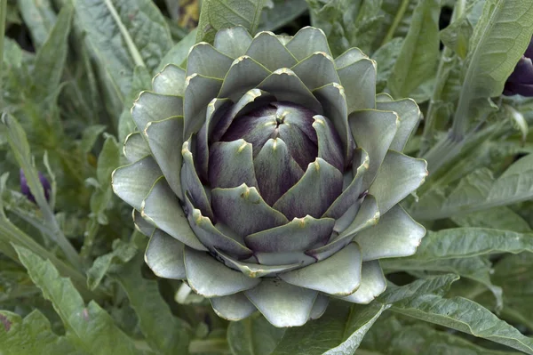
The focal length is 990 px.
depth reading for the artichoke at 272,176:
41.4 centimetres
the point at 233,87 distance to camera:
43.4 centimetres
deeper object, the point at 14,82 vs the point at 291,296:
the point at 14,82
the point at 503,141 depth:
57.8 centimetres
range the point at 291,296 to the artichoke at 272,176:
5.1 centimetres
